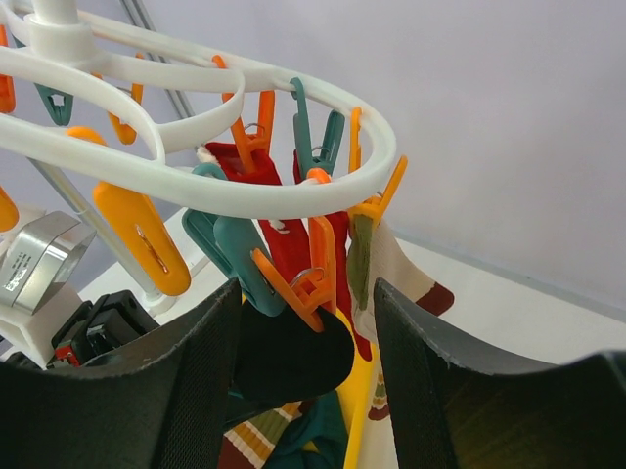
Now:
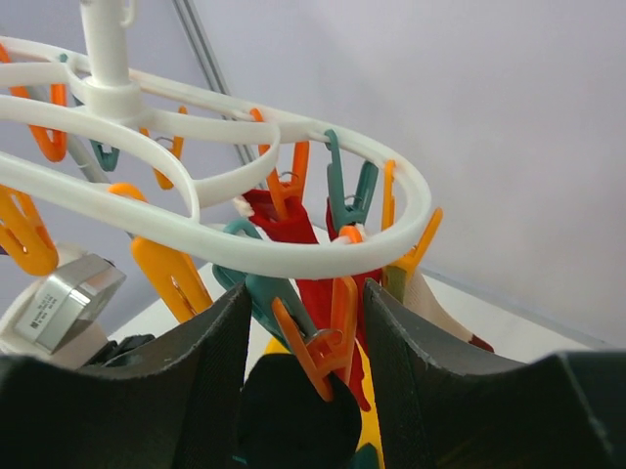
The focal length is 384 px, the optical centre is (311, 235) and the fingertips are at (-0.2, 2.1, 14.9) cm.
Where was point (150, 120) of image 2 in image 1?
[104, 65]
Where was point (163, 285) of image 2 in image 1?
[128, 234]
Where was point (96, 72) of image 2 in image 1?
[40, 9]
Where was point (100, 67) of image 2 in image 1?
[44, 3]
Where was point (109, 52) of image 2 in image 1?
out of view
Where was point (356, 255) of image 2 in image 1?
[326, 195]
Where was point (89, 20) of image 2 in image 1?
out of view
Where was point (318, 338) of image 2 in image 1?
[302, 278]
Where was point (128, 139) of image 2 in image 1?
[82, 83]
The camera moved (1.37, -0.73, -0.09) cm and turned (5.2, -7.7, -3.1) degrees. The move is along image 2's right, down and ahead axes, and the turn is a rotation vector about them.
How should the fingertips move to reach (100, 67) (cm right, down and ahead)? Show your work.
Match in image 1: (44, 3)
Lens distortion: small
With the camera's turn undone = (44, 3) rotated by (-5.2, 7.7, 3.1) degrees = (135, 52)
Shift in x = 135 − 100 = 35 px
Pixels from centre = 135 − 311 = -176 px
Depth = (focal length × move right − pixels from centre × move ahead) / shift = (384 × 1.37 − (-176) × (-0.09)) / 35 = (526.08 − 15.84) / 35 = 510.24 / 35 = 14.6 cm
Right of the camera = (x − centre x) × depth / focal length = (100 − 311) × 14.6 / 384 = -8.0 cm
Down from the camera = (y − centre y) × depth / focal length = (67 − 235) × 14.6 / 384 = -6.4 cm
From the fingertips = (right, down, depth) − fingertips = (-8.0, -6.4, 14.6) − (-0.2, 2.1, 14.9) = (-7.8, -8.5, -0.3) cm
Between the fingers? no
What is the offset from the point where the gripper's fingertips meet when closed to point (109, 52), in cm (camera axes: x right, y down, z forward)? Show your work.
Match in image 1: out of view, so can't triangulate
Depth by eye ≈ 15.1 cm
Right of the camera ≈ -8.1 cm
Down from the camera ≈ -7.3 cm
From the fingertips = (right, down, depth) − fingertips = (-8.1, -7.3, 15.1) − (-0.2, 2.1, 14.9) = (-7.9, -9.4, 0.2) cm
Between the fingers? no
